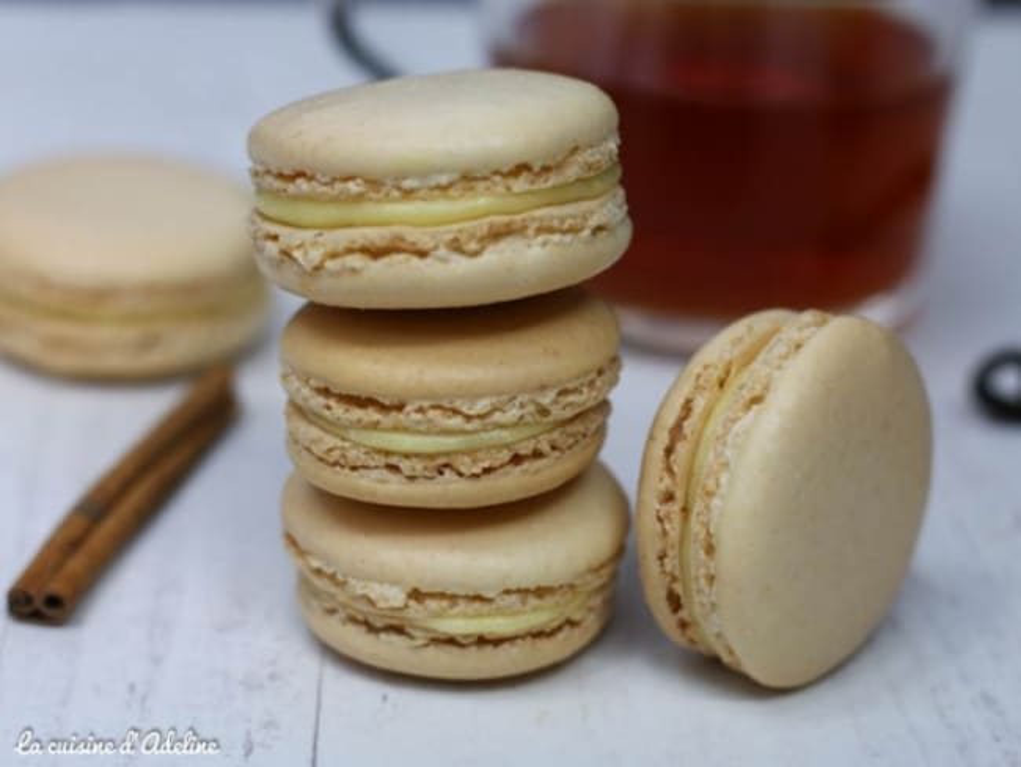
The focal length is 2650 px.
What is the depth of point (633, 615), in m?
0.36
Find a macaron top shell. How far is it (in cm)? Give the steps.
Position in the image: (437, 126)
Edge pixels: (248, 142), (616, 113)
Apparent span = √((616 - 248)² + (142 - 113)²) = 369 px
Physical span ≈ 4.5 cm
Distance from the camera = focal length × physical span / apparent span = 2650 × 4.5 / 369 = 32.3 cm
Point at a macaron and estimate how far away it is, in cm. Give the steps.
Position in the image: (440, 189)
Edge pixels: (258, 205), (619, 176)
Apparent span = √((619 - 258)² + (205 - 176)²) = 362 px
Physical span ≈ 4.4 cm
Distance from the camera = focal length × physical span / apparent span = 2650 × 4.4 / 362 = 32.2 cm
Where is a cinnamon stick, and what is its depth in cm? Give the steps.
Position in the image: (121, 503)
Edge pixels: (18, 616), (228, 371)
Apparent span = √((228 - 18)² + (616 - 371)²) = 323 px
Physical span ≈ 4.6 cm
Distance from the camera = focal length × physical span / apparent span = 2650 × 4.6 / 323 = 37.7 cm
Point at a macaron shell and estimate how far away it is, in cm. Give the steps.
Position in the image: (439, 258)
Edge pixels: (263, 271), (627, 245)
Apparent span = √((627 - 263)² + (271 - 245)²) = 365 px
Physical span ≈ 4.4 cm
Distance from the camera = focal length × physical span / apparent span = 2650 × 4.4 / 365 = 31.9 cm
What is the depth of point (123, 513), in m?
0.38
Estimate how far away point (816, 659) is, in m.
0.34
